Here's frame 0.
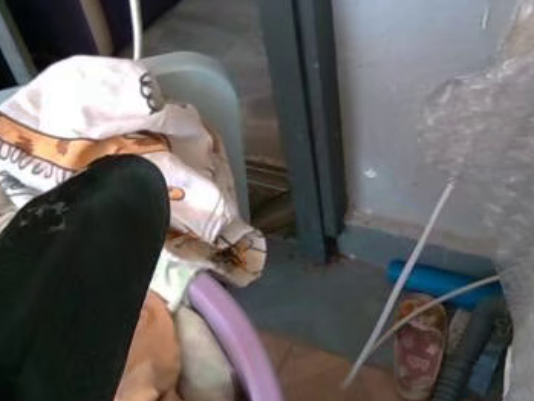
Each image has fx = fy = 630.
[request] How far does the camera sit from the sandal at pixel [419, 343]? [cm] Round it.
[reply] 91 cm.
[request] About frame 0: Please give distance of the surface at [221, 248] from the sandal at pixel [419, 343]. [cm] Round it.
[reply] 59 cm.
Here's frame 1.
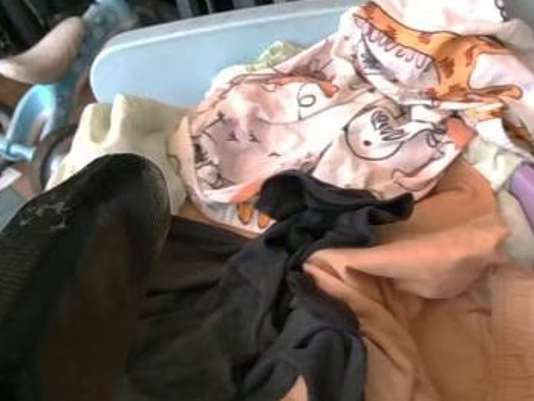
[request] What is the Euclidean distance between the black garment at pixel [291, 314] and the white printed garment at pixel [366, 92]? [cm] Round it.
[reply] 18 cm.
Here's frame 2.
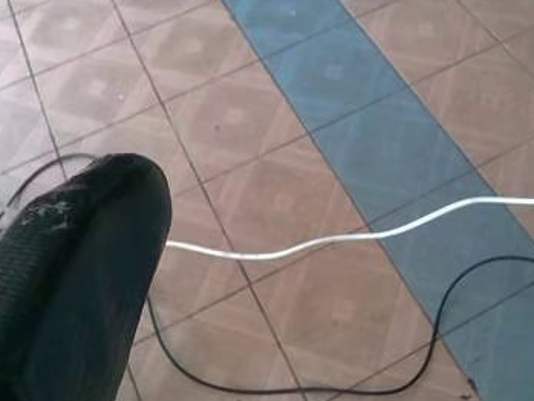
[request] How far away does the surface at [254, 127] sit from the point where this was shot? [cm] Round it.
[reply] 105 cm.
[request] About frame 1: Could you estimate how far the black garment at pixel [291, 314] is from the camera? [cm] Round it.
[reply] 34 cm.
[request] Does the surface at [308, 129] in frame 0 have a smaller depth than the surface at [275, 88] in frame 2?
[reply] Yes.
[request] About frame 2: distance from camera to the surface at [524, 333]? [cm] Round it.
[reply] 83 cm.
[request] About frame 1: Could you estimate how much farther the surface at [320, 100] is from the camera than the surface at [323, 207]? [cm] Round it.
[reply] 8 cm.
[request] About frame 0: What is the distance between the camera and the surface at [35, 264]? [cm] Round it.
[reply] 7 cm.
